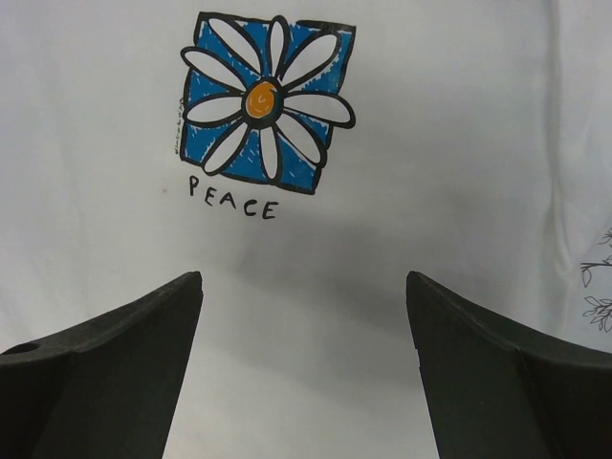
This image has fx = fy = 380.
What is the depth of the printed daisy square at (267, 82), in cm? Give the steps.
Physical span ≈ 6.9 cm
Edge pixels: (263, 183), (271, 20)
Span in the image = sqrt((271 - 263)^2 + (183 - 20)^2) = 163 px
Depth = focal length * physical span / span in the image = 380 * 6.9 / 163 = 16.1 cm
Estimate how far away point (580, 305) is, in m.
0.145
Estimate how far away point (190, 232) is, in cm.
19.3
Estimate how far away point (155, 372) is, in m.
0.105
